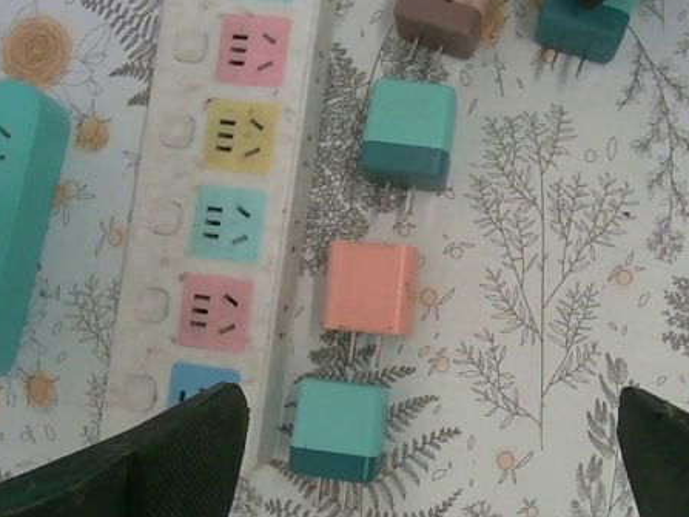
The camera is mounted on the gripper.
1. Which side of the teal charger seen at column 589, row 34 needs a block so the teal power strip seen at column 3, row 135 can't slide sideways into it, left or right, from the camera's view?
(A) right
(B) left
(B) left
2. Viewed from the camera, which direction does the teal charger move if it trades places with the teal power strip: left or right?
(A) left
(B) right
(A) left
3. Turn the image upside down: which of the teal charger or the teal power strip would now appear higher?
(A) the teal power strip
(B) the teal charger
(A) the teal power strip
